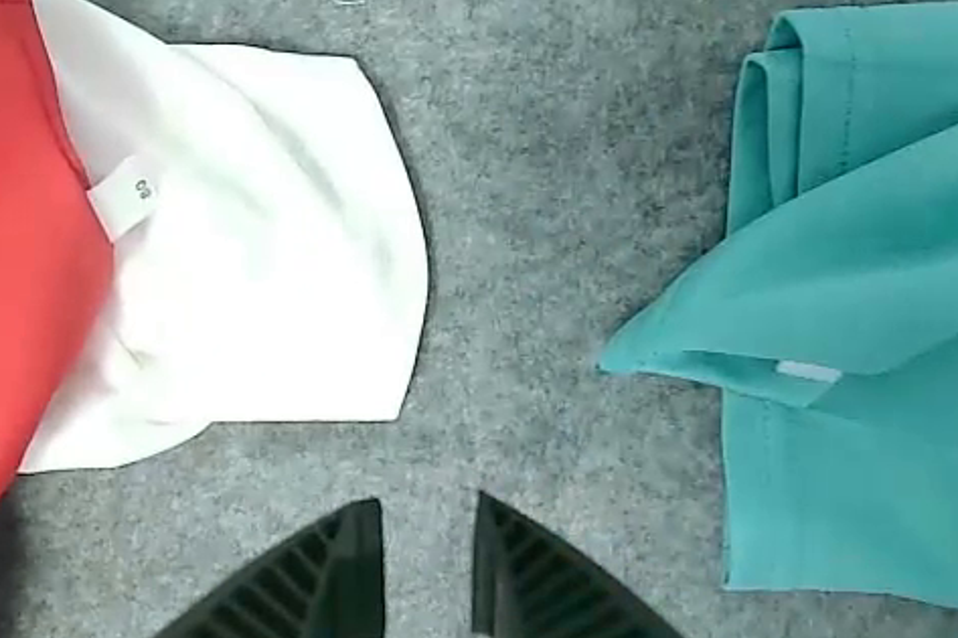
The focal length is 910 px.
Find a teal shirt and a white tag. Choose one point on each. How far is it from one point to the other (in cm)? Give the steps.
Teal shirt: at (888, 308), depth ≈ 21.3 cm
White tag: at (122, 201), depth ≈ 20.9 cm
Difference in the image plane ≈ 17.8 cm
Depth difference = 21.3 - 20.9 = 0.4 cm
Distance = √(difference in the image plane² + depth difference²) = √(17.8² + 0.4²) = 17.8 cm
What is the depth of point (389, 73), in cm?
23.7
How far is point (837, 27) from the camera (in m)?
0.218
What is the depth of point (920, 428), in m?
0.230
